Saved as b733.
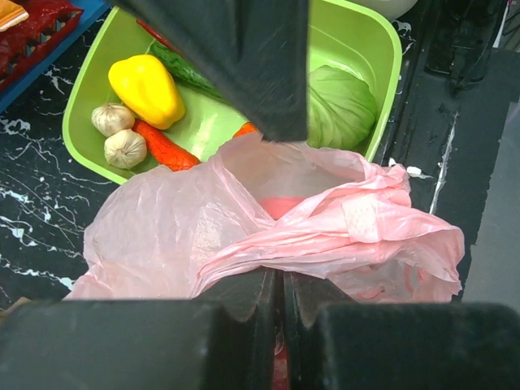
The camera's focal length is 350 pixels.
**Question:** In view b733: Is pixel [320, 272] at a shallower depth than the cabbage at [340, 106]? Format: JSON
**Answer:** {"value": true}

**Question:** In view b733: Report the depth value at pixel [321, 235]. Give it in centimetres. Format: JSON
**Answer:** {"value_cm": 10.6}

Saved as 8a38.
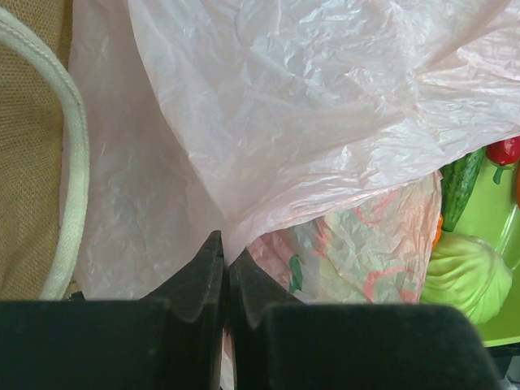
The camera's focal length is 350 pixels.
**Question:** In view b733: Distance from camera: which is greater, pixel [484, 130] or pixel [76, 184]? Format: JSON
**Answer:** {"value": "pixel [76, 184]"}

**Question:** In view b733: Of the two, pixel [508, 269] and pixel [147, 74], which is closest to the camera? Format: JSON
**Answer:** {"value": "pixel [508, 269]"}

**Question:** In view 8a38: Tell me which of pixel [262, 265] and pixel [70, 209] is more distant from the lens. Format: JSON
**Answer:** {"value": "pixel [262, 265]"}

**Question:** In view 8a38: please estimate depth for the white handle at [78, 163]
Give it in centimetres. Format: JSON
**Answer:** {"value_cm": 22.7}

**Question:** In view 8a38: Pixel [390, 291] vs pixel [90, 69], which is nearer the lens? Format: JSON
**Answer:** {"value": "pixel [90, 69]"}

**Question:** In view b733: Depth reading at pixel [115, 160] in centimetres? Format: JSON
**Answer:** {"value_cm": 43.5}

